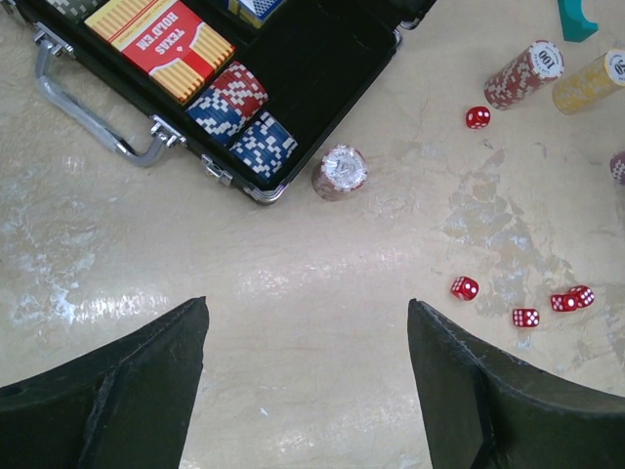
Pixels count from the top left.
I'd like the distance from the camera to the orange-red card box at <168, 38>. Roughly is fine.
~33 centimeters

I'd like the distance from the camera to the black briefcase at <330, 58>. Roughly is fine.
~38 centimeters

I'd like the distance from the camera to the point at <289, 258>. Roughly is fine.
~36 centimeters

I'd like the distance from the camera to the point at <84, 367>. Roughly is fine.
~9 centimeters

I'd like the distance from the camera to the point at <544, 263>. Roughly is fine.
~42 centimeters

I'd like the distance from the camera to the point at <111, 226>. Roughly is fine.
~33 centimeters

